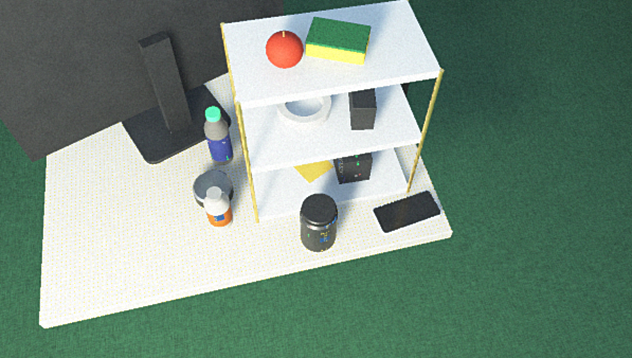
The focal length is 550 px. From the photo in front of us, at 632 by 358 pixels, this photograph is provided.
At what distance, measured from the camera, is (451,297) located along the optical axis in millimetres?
1952

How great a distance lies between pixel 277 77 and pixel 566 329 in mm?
1527

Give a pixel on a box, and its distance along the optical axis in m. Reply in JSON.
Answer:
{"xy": [362, 109], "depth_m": 1.016}

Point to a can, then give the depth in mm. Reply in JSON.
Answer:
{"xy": [209, 181], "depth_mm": 1198}

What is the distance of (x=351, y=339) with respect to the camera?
1871 millimetres

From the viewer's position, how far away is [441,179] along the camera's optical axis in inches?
87.44

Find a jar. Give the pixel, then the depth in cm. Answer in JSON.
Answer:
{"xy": [318, 222], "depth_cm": 104.5}

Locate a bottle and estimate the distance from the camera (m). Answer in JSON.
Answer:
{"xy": [218, 137], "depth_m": 1.176}

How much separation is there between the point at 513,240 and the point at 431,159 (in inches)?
18.24

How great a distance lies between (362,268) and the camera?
2.009 meters

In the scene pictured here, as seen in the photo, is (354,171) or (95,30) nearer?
(95,30)

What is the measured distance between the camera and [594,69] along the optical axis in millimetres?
2569

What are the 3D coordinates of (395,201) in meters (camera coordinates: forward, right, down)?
(1.206, 0.175, 0.050)

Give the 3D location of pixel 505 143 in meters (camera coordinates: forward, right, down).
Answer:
(2.323, 0.811, -0.151)

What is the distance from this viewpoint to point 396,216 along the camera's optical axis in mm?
1186

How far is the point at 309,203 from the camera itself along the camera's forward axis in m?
1.067

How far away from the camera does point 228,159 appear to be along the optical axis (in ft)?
4.113

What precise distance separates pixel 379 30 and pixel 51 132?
68.7 cm

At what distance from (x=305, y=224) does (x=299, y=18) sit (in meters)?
0.382
